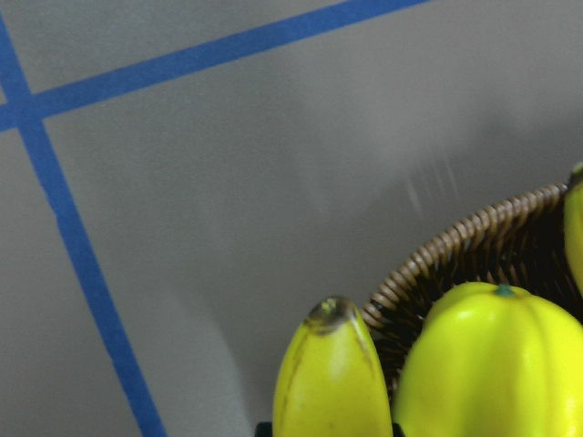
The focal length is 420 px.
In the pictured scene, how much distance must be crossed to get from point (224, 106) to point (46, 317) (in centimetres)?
11.5

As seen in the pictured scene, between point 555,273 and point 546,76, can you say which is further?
point 546,76

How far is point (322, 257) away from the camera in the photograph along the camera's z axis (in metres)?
0.188

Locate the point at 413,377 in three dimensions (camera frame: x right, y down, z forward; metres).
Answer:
(0.040, 0.053, 0.139)

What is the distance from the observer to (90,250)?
0.174m

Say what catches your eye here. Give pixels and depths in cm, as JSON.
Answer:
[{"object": "rounded yellow-green fruit", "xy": [496, 363], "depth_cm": 12.9}]

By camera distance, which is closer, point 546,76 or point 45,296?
point 45,296

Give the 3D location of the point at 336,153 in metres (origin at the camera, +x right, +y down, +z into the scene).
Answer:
(0.020, -0.028, 0.185)

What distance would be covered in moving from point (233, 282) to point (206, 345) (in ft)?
0.099

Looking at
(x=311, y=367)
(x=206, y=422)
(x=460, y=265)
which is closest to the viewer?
(x=311, y=367)

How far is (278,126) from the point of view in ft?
0.593

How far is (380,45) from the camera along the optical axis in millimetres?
184

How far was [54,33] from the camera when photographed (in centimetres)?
16.6

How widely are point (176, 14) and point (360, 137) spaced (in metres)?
0.092

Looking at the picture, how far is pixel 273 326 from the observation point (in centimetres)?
18.7

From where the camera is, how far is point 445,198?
19.3 cm

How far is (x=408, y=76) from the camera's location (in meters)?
0.187

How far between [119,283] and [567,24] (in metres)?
0.235
